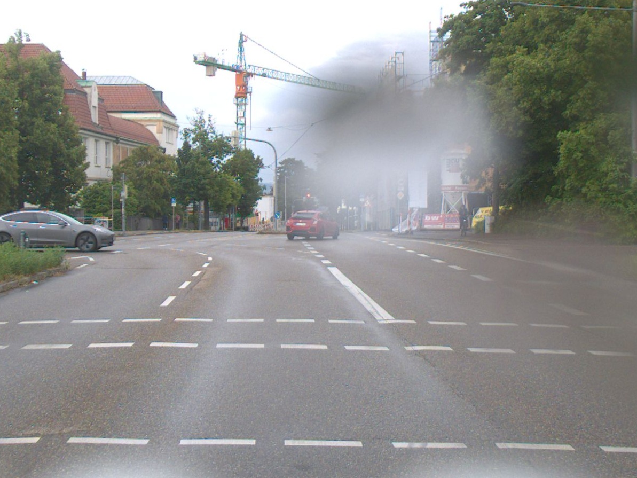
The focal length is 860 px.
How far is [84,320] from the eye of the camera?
11940mm

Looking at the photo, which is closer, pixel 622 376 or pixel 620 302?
pixel 622 376

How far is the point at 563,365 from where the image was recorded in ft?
29.0

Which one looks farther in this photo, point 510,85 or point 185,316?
point 510,85

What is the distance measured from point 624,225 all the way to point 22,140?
41.6 meters

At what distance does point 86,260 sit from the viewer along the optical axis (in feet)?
83.1

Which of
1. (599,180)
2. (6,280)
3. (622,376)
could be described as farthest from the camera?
(599,180)

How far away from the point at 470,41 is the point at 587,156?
37.6ft

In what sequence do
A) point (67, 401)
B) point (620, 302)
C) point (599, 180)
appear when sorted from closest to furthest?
point (67, 401), point (620, 302), point (599, 180)

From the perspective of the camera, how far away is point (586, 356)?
369 inches

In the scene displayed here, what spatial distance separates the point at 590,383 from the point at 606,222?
1187 inches

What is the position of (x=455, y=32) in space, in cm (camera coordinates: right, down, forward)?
(760, -1087, 4756)

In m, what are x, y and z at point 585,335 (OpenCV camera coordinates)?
(3.37, 1.16, 11.04)

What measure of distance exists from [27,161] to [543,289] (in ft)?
164

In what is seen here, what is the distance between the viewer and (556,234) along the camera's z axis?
40.7m

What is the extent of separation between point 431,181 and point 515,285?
201 ft

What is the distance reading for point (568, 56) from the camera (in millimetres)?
39571

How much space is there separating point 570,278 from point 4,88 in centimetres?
4292

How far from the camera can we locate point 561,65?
131ft

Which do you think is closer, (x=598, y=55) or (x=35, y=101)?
(x=598, y=55)

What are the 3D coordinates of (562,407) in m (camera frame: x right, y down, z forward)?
(1.92, 1.26, 6.92)

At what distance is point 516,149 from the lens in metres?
42.0

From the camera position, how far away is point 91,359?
341 inches
